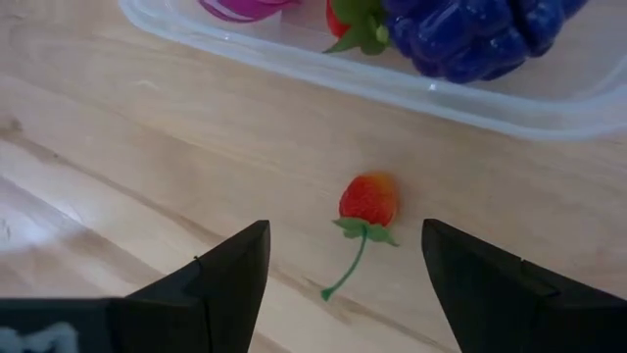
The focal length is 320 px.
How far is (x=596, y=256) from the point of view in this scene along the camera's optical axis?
0.110 meters

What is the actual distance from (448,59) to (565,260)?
0.298 ft

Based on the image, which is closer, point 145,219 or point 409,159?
point 409,159

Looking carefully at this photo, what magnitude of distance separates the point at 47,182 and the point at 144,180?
0.125m

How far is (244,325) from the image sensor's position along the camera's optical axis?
0.262ft

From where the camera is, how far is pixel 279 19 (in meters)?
0.147

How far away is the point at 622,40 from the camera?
99 mm

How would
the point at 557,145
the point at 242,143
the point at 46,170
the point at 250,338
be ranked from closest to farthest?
the point at 250,338 → the point at 557,145 → the point at 242,143 → the point at 46,170

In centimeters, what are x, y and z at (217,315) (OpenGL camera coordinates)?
(-2.0, -2.8, -6.4)

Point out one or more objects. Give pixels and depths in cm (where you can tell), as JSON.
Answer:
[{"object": "small red strawberry", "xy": [369, 199], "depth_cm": 12.6}, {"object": "clear tupperware", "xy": [293, 60]}]

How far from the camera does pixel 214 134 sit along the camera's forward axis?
177 millimetres

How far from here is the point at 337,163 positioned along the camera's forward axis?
147 mm

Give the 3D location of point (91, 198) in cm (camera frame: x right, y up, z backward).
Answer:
(-17.1, -1.5, -23.9)

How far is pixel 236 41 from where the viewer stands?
0.160 m

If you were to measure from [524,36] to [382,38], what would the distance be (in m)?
0.036

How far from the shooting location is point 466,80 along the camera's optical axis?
8.3cm

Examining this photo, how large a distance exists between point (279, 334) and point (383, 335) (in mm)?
62

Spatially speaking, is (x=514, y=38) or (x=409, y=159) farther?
(x=409, y=159)
